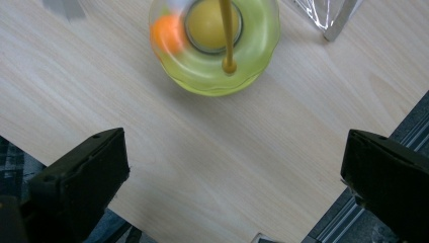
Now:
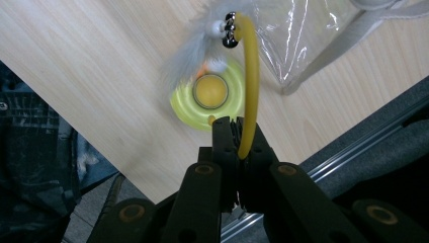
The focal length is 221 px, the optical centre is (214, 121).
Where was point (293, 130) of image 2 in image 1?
[357, 93]
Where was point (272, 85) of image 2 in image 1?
[307, 34]
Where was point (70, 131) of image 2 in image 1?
[40, 168]
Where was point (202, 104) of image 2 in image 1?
[206, 46]
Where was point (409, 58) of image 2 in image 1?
out of view
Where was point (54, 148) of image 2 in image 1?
[18, 198]
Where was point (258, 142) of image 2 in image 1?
on the gripper
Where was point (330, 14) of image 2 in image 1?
out of view
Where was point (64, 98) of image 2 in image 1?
[20, 120]
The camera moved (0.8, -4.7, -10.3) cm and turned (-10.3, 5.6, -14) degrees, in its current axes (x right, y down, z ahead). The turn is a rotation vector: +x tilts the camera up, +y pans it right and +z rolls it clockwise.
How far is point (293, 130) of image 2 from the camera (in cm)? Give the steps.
Same point in image 1: (357, 93)
Lens distortion: small
Corrected for the turn = (357, 93) rotated by (10.3, -5.6, 14) degrees = (338, 87)
Disparity in x = 338 - 293 = 45 px
Pixels from centre = 338 - 214 = 124 px
Depth = (focal length * move right - pixels from centre * move ahead) / disparity = (221 * 0.8 - 124 * (-10.3)) / 45 = (176.8 - (-1277.2)) / 45 = 1454 / 45 = 32.3 cm
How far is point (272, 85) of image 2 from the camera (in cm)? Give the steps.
Same point in image 1: (307, 34)
Lens distortion: small
Corrected for the turn = (307, 34) rotated by (10.3, -5.6, 14) degrees = (313, 14)
Disparity in y = 14 - 85 = -71 px
Pixels from centre = 14 - 121 = -107 px
Depth = (focal length * move down - pixels from centre * move ahead) / disparity = (221 * (-4.7) - (-107) * (-10.3)) / (-71) = (-1038.7 - 1102.1) / (-71) = -2140.8 / (-71) = 30.2 cm
